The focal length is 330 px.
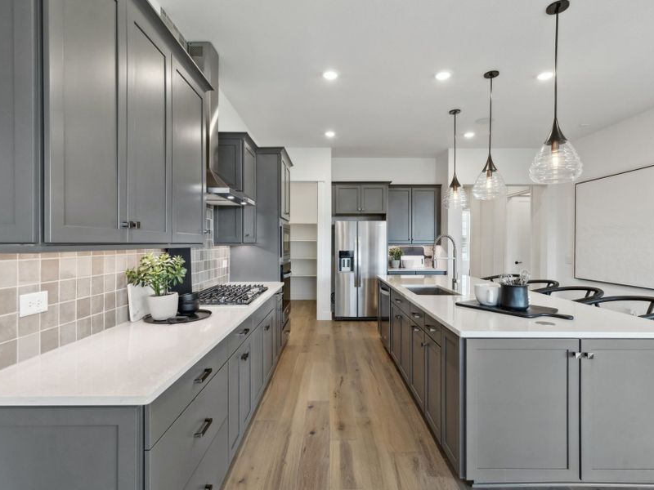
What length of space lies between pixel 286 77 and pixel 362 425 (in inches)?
121

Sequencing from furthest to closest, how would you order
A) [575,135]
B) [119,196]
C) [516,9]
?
[575,135], [516,9], [119,196]

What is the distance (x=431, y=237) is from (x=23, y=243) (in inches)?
231

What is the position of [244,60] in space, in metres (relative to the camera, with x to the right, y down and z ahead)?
(-0.71, -1.60, 2.86)

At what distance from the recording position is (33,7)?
3.03 feet

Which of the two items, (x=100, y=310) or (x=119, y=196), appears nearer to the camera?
(x=119, y=196)

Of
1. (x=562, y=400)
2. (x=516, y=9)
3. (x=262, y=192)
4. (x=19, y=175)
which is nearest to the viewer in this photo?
(x=19, y=175)

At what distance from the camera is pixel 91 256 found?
5.35 ft

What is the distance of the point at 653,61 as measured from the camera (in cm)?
283

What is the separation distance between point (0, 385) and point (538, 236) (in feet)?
21.7

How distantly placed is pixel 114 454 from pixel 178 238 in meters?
1.05

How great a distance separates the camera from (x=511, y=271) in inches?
264

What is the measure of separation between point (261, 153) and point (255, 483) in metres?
3.08

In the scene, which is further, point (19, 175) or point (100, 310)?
point (100, 310)

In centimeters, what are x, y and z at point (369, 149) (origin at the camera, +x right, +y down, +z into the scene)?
(73, -162, 557)

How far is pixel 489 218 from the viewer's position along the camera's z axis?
7.44m

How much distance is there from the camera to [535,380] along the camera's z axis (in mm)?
1671

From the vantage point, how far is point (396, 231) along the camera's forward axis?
6.12 meters

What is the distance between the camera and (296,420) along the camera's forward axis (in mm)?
2446

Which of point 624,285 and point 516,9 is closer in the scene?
point 516,9

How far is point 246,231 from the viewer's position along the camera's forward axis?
3432 millimetres

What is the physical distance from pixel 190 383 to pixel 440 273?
206 inches

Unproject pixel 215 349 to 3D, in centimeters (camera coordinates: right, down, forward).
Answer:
(-54, 50, 160)
